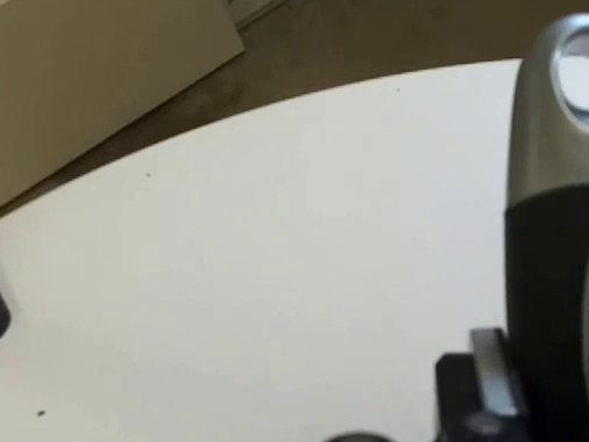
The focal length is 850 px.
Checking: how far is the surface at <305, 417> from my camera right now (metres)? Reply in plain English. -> The surface at <305, 417> is at a depth of 0.35 m.
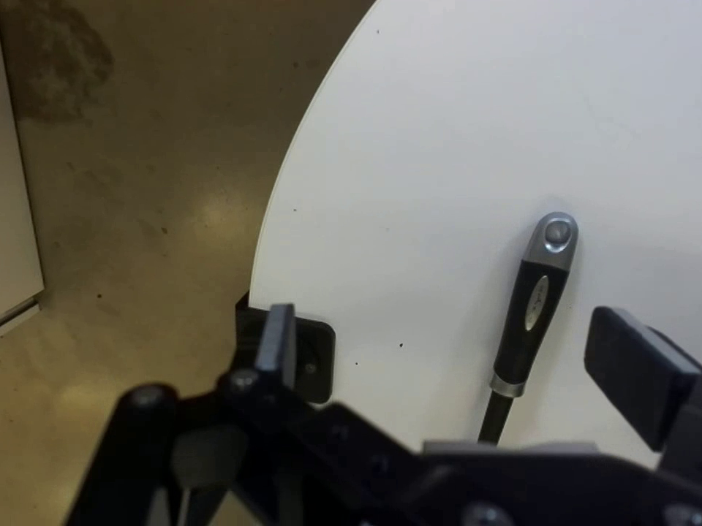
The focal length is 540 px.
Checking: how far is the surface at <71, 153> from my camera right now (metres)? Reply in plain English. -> The surface at <71, 153> is at a depth of 1.37 m.
